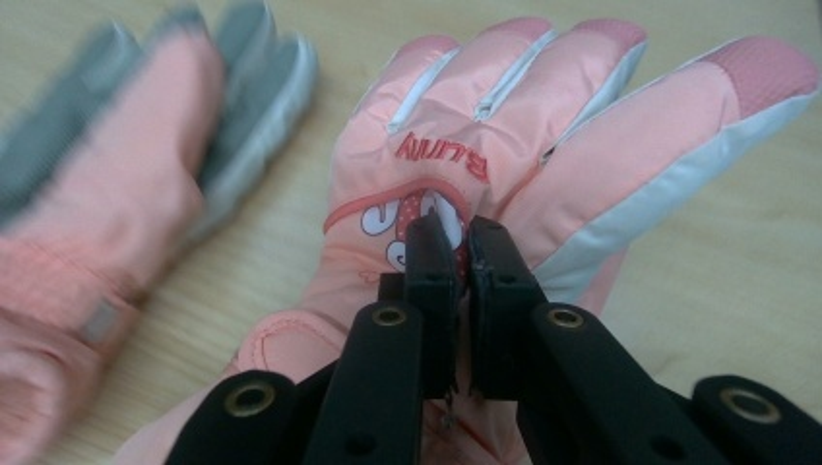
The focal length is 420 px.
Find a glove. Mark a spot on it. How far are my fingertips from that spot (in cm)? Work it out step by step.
Where the fingertips would meet: at (443, 256), depth ≈ 11.2 cm
Glove: at (156, 173), depth ≈ 14.7 cm
Ahead = object depth - fingertip depth = 14.7 - 11.2 = 3.5 cm
Right of the fingertips ≈ -9.8 cm
Down from the fingertips ≈ -2.7 cm
Straight-line distance = √(ahead² + right² + down²) = √(3.5² + (-9.8)² + (-2.7)²) = 10.8 cm
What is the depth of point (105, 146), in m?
0.147
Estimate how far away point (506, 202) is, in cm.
12.6
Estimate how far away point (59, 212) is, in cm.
13.7
